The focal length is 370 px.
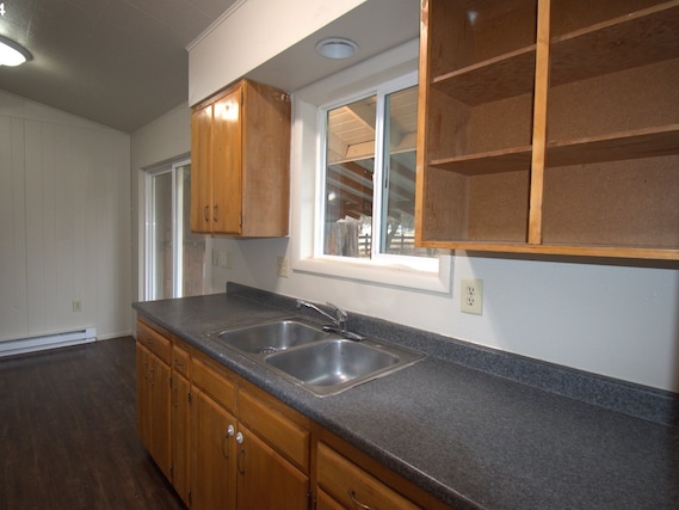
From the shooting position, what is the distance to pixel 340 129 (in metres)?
2.06

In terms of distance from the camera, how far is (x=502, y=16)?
1204 millimetres

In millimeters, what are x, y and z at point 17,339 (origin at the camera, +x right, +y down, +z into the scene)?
(-3318, 873, 3749)

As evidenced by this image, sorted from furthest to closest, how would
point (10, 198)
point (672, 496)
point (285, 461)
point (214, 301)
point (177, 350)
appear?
point (10, 198)
point (214, 301)
point (177, 350)
point (285, 461)
point (672, 496)

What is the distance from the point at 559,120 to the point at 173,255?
3.49 meters

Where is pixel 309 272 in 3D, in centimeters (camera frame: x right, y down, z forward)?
(-16, 10, 200)

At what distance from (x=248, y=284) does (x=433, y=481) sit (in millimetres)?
1932

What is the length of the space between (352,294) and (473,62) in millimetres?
1049

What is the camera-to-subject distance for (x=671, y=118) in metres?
0.91

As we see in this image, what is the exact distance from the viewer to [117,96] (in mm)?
3216

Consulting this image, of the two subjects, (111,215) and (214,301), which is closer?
(214,301)

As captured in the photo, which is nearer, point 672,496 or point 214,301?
point 672,496

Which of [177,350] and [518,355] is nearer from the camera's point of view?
[518,355]

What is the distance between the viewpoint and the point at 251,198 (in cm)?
192

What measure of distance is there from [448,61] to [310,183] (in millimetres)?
1071

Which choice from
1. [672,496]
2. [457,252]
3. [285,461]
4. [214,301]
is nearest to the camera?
[672,496]

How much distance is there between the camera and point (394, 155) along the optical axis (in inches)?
69.1

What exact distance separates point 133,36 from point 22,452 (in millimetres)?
2626

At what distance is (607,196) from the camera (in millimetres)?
1013

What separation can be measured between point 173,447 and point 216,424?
556 mm

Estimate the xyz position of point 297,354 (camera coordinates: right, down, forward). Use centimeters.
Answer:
(-17, 40, 150)

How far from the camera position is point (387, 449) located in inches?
31.4

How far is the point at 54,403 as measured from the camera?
2.82 meters
